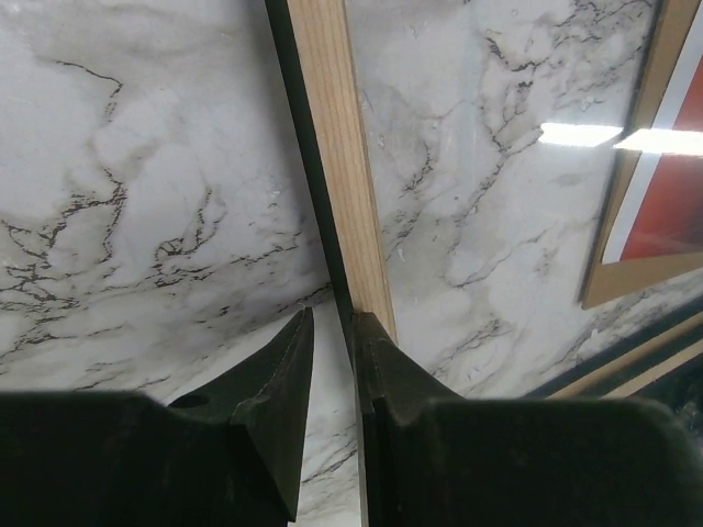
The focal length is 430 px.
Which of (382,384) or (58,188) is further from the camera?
(58,188)

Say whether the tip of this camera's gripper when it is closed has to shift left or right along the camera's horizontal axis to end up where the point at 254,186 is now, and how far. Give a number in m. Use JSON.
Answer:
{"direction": "left", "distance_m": 0.025}

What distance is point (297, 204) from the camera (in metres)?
0.14

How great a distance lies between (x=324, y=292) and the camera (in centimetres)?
16.4

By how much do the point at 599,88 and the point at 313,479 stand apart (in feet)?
0.72

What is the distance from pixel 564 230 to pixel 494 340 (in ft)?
0.21

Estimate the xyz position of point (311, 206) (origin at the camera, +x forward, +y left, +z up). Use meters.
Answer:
(0.147, 0.015, 0.021)

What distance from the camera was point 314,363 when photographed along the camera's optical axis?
0.18 metres

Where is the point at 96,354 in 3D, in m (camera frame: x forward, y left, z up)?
(0.137, 0.083, -0.027)

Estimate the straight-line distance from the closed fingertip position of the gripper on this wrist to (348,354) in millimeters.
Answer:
37

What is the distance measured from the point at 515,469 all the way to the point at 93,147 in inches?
4.88

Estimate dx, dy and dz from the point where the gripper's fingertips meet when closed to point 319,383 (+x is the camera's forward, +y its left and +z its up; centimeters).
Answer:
(3.4, 0.9, -3.0)

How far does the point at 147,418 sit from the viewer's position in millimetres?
33

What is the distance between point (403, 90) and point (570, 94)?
7.9 centimetres

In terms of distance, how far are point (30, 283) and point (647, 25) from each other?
243 mm

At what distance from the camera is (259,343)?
162mm

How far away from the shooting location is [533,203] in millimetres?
192

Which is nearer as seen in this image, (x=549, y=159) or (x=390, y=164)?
(x=390, y=164)

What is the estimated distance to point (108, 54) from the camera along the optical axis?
10.6 cm

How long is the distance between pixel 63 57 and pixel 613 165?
21.9cm

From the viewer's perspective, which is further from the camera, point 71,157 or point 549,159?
point 549,159

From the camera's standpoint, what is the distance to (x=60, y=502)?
1.13 inches

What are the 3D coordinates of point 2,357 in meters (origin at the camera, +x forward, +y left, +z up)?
(0.125, 0.104, -0.026)

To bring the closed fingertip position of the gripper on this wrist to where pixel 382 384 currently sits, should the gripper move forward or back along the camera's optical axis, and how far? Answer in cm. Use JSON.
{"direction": "back", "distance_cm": 6.5}

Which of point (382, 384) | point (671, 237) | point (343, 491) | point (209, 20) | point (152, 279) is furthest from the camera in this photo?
point (671, 237)

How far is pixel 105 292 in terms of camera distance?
0.426 ft

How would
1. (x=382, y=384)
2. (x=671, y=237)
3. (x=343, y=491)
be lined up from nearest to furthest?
(x=382, y=384), (x=343, y=491), (x=671, y=237)
